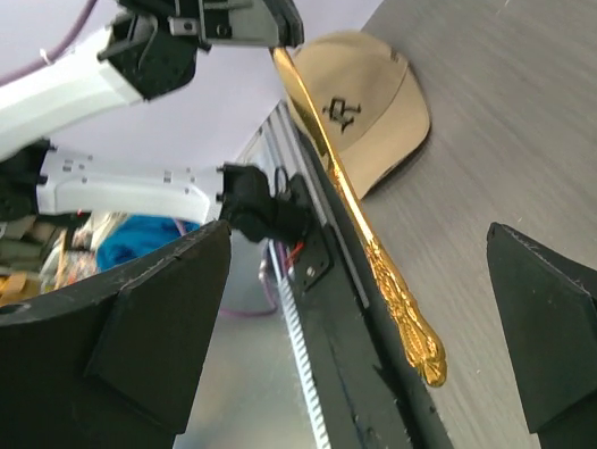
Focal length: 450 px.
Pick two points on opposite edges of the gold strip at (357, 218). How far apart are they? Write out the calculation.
True size ≈ 19.9 cm
Edges: (273, 49), (441, 385)
Apparent size = √((441 − 273)² + (385 − 49)²) = 376 px
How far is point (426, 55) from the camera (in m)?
0.611
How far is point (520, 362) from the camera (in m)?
0.116
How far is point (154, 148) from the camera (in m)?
0.855
